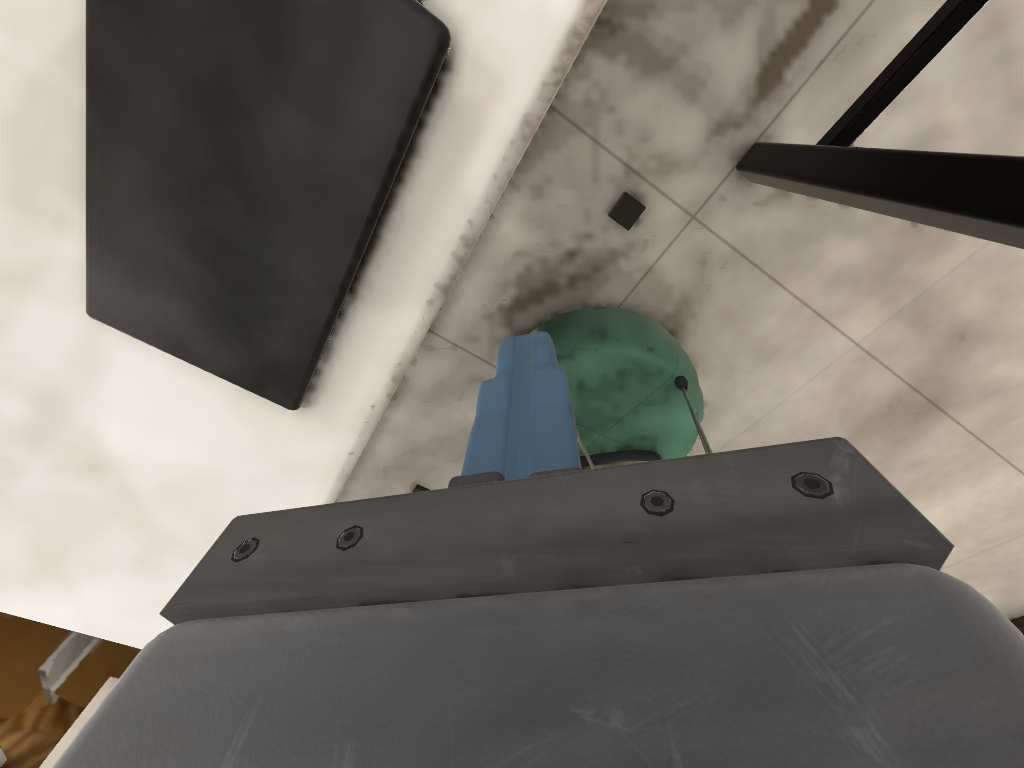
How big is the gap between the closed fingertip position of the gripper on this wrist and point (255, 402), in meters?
0.16

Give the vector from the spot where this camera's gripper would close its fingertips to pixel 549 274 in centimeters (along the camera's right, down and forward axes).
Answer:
(8.8, -26.7, 82.5)

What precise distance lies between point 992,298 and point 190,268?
1.55 m

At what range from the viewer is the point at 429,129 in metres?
0.14

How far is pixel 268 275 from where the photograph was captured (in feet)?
0.53

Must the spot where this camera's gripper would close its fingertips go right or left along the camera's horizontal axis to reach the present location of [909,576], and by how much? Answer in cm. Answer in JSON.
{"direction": "right", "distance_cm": 3.6}

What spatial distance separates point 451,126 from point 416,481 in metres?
1.41

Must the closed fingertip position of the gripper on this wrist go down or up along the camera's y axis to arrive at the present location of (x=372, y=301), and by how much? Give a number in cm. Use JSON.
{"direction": "up", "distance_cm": 2.6}

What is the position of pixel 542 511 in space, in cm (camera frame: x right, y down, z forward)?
(0.5, 2.0, 6.0)

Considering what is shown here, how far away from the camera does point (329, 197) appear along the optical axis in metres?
0.14

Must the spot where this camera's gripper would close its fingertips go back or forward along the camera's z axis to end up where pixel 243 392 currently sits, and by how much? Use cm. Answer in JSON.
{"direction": "forward", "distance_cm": 5.5}

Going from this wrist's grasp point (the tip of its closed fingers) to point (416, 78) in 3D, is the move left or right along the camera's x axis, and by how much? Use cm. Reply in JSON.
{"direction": "left", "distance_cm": 3.7}

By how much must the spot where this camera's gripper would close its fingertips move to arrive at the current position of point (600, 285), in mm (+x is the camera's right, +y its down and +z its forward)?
(220, -241, 833)

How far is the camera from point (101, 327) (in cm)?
18.9

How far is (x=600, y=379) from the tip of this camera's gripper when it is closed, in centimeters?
75.9

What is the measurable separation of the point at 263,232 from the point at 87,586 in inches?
15.88

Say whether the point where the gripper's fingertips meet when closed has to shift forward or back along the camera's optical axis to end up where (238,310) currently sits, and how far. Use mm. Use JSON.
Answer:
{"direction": "forward", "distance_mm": 19}

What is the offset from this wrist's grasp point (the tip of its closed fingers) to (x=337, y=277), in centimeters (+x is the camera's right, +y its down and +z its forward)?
(-8.0, -3.3, 0.8)

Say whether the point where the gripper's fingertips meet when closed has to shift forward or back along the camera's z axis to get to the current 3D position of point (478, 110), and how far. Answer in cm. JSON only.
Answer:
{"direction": "back", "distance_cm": 1.9}

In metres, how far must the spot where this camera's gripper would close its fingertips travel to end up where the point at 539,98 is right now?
0.09
